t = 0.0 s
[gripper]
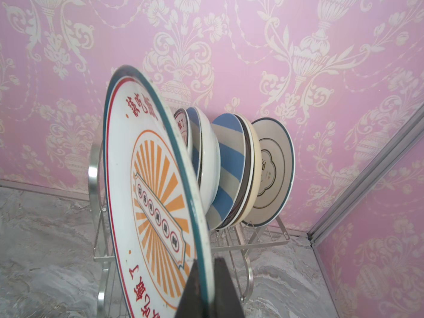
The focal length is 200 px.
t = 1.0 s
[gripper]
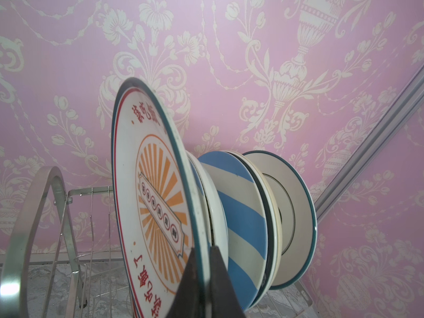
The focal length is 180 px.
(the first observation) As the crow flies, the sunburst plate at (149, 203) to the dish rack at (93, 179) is 16 centimeters.
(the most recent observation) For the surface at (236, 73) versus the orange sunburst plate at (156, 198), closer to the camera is the orange sunburst plate at (156, 198).
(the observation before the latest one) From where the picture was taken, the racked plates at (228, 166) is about 32 centimeters away.
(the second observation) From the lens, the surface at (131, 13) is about 27 centimeters away.
